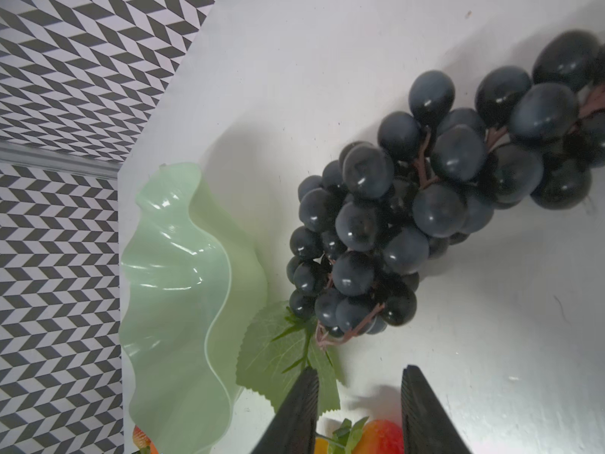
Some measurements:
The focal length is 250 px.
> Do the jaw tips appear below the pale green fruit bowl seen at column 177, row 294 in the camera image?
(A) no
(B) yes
(B)
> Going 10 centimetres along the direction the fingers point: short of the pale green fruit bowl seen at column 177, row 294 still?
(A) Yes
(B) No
(A)
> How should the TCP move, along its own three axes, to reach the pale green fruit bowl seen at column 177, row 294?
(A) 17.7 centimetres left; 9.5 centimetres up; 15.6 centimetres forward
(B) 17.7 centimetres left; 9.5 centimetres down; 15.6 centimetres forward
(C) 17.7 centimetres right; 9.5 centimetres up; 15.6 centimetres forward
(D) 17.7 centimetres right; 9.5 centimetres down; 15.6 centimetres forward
(B)
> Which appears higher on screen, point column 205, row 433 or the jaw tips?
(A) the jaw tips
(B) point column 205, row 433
(A)
